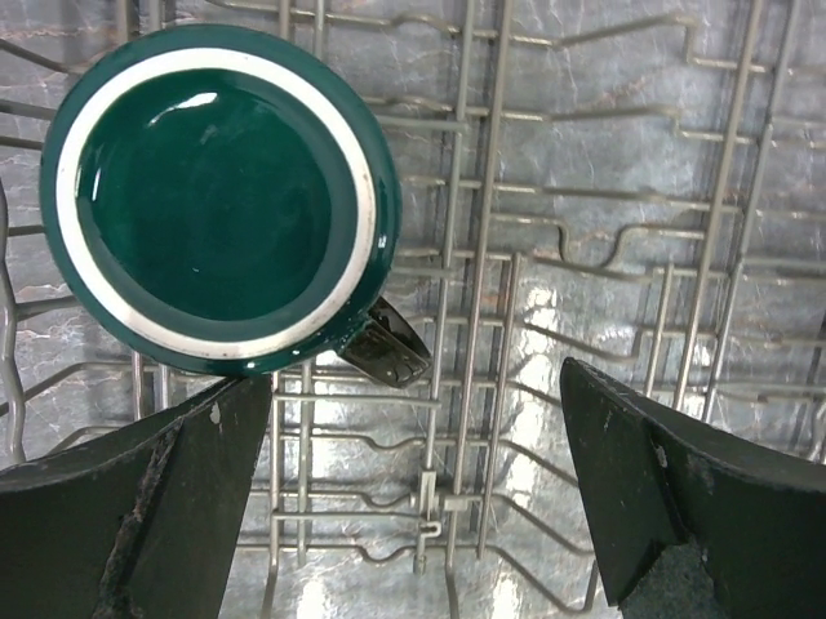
Input: On which side of the dark green mug, left or right as the camera sees it, should a brace go so it doesn't tip when the gripper pushes it sideways?
Output: left
Input: From the camera's own point of view, is the dark green mug toward its left or right?
Output: left
